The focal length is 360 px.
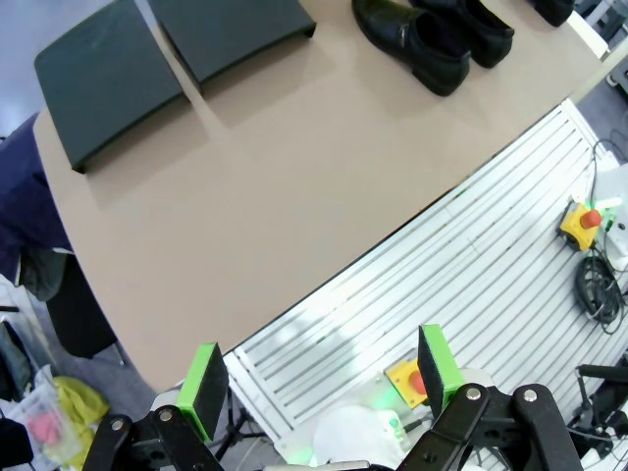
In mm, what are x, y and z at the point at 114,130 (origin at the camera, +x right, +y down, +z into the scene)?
(-303, -168, 460)

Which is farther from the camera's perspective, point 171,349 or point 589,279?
point 589,279

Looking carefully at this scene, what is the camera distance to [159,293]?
19.39 inches

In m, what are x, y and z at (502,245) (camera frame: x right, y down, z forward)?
(0.383, 0.008, 0.662)

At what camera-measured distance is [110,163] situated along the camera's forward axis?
521 millimetres

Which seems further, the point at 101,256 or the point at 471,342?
the point at 471,342

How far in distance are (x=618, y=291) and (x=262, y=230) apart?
81.6cm

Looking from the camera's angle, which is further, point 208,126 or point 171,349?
point 208,126

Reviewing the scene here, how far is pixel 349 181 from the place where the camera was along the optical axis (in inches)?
20.79

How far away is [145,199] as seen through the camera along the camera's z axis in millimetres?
514

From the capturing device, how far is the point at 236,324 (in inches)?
19.28

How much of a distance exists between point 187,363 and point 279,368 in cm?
19.1

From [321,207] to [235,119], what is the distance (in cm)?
20.0

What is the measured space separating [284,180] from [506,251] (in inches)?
18.62

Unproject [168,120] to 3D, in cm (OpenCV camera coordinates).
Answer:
(-24.5, -20.2, 53.5)

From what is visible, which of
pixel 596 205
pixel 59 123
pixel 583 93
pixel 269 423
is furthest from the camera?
pixel 583 93

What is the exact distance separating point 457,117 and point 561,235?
38.5cm

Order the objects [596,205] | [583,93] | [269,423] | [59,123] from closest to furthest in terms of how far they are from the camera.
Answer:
[59,123]
[269,423]
[596,205]
[583,93]

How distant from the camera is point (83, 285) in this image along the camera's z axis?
3.236 feet

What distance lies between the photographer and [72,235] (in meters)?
0.500

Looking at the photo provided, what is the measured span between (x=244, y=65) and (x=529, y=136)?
641 millimetres

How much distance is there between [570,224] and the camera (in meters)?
0.620

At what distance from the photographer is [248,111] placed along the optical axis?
54.1cm
